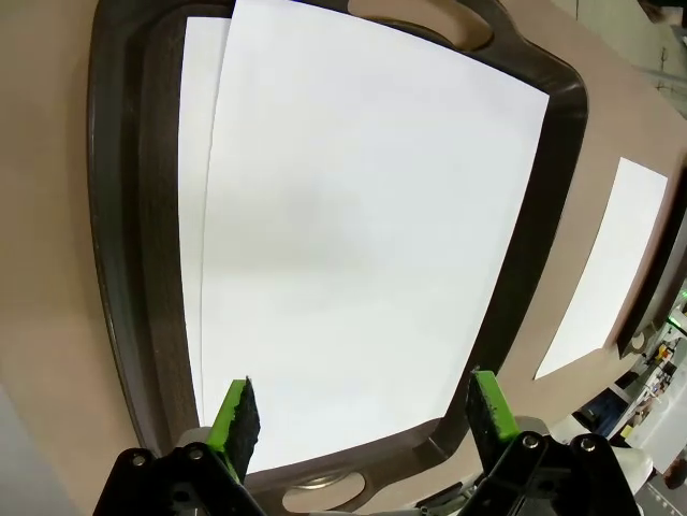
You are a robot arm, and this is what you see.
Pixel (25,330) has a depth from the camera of 0.147 metres.
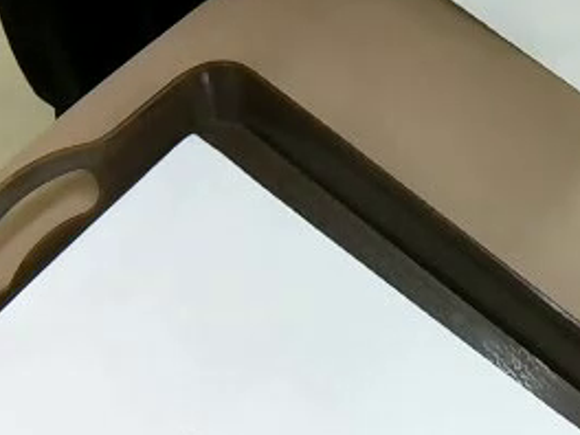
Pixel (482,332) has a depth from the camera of 0.394 metres.
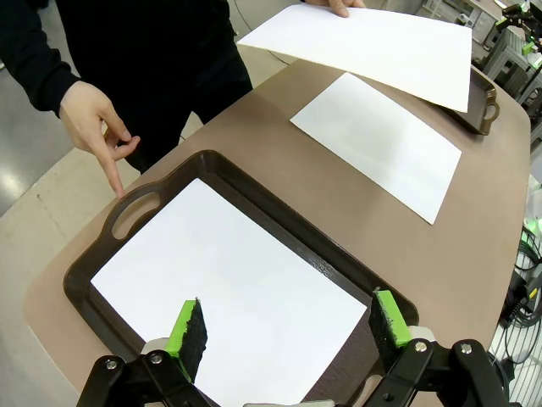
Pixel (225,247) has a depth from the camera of 0.394 metres.
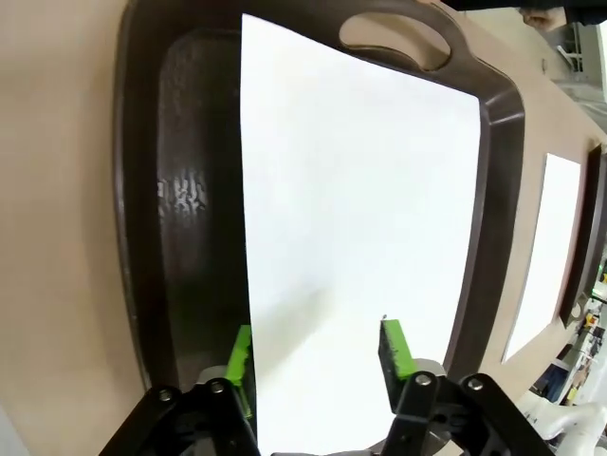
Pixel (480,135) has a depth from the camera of 0.246 metres.
